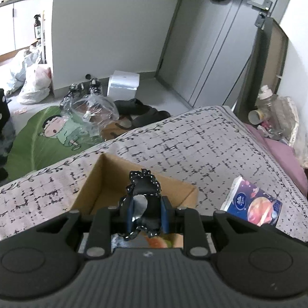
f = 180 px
The bed near 197,152 is at a depth of 0.422 metres.
In the real scene, the open cardboard box near 102,180 and the bed near 197,152 are separated by 0.238 metres, point to point.
The direct distance between the surface at 121,9 and the surface at 153,82 works out to 0.737 metres.
The picture puts the surface at 206,25 at a depth of 0.942 metres.
From the viewpoint of this photo, the open cardboard box near 102,180 is 0.294 metres away.
Going straight from the surface at 206,25 to the surface at 104,249 covers 1.338 metres.
In camera coordinates, the surface at 214,171 has a depth of 0.400 metres.
